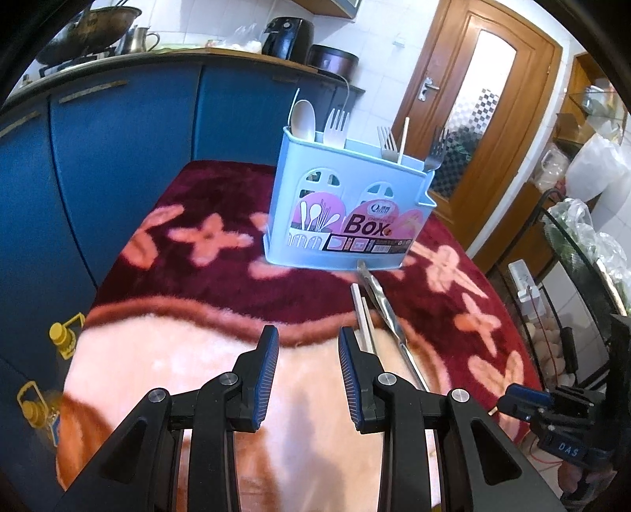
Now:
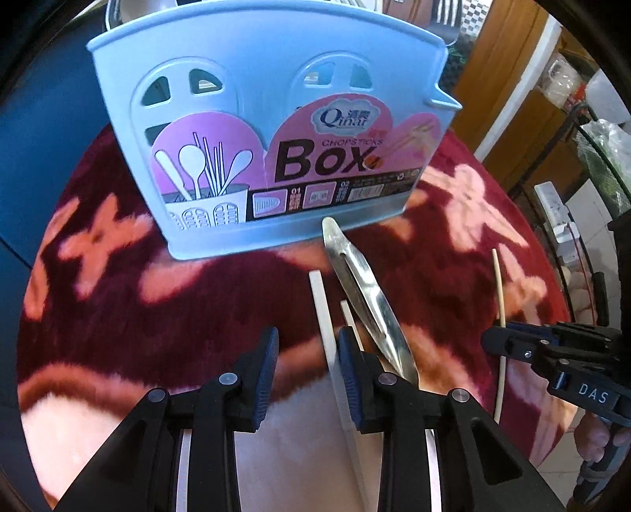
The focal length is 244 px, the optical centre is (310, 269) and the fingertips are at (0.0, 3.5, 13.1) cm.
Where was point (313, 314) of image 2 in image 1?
[351, 303]
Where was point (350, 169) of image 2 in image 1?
[376, 234]
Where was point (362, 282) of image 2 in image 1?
[377, 292]
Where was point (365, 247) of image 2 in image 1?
[377, 279]
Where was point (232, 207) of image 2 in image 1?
[319, 240]
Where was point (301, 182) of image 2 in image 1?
[354, 235]
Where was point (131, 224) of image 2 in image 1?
[236, 237]
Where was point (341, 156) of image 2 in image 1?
[374, 226]
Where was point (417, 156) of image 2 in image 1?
[409, 233]
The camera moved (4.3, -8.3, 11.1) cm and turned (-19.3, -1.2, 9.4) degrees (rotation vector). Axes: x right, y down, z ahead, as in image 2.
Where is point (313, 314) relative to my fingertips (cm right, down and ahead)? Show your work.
Match in image 1: (351, 303)
Lens distortion: small
Without the rotation = (351, 303) rotated by (19.3, 1.2, -9.4) degrees = (355, 212)
Disparity in y = 212 - 314 = -102 px
Pixels from centre = 212 - 269 = -57 px
Depth = (focal length * move down - pixels from centre * move ahead) / disparity = (244 * (-8.3) - (-57) * 11.1) / (-102) = (-2025.2 - (-632.7)) / (-102) = -1392.5 / (-102) = 13.7 cm
Right of the camera = (x - centre x) * depth / focal length = (313 - 310) * 13.7 / 244 = 0.2 cm
Down from the camera = (y - centre y) * depth / focal length = (314 - 269) * 13.7 / 244 = 2.5 cm
Offset = (right, down, depth) - fingertips = (0.2, 2.5, 13.7) - (0.0, 3.5, 13.1) = (0.2, -1.0, 0.6) cm
Is that point where the fingertips would close? maybe
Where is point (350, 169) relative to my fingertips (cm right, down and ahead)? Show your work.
Match in image 1: (376, 234)
Lens distortion: small
Without the rotation = (376, 234) rotated by (19.3, 1.2, -9.4) degrees = (375, 129)
Disparity in y = 129 - 169 = -40 px
Pixels from centre = 129 - 269 = -140 px
Depth = (focal length * move down - pixels from centre * move ahead) / disparity = (244 * (-8.3) - (-140) * 11.1) / (-40) = (-2025.2 - (-1554)) / (-40) = -471.2 / (-40) = 11.8 cm
Right of the camera: about 2.1 cm
Down from the camera: about -5.2 cm
Offset = (right, down, depth) - fingertips = (2.1, -5.2, 11.8) - (0.0, 3.5, 13.1) = (2.1, -8.7, -1.3) cm
Is that point where the fingertips would close? no
